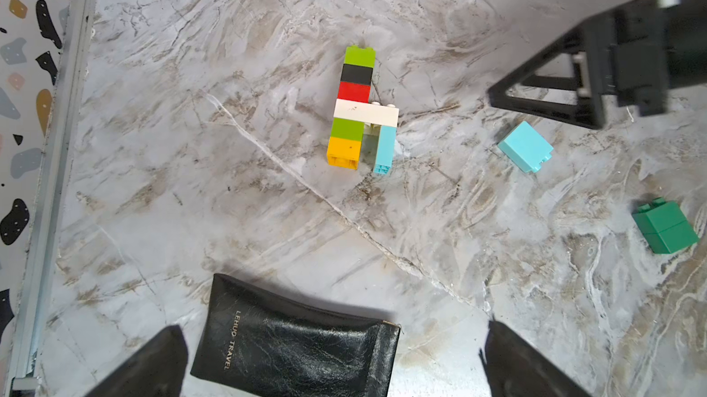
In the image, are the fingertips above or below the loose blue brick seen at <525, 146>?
below

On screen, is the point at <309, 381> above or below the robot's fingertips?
below

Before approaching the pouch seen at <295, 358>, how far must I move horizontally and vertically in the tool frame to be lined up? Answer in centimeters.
3.5 cm to the left; 17.4 cm down

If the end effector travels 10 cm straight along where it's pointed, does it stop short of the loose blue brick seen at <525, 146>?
yes

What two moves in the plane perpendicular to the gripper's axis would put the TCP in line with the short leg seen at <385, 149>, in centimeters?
5.0 cm to the right; 3.2 cm down

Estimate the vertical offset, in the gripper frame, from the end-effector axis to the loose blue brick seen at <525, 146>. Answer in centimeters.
3.4 cm down

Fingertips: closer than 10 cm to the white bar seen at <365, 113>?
no

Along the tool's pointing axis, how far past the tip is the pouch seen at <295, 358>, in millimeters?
105 mm

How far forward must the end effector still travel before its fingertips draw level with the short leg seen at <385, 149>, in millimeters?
213 mm

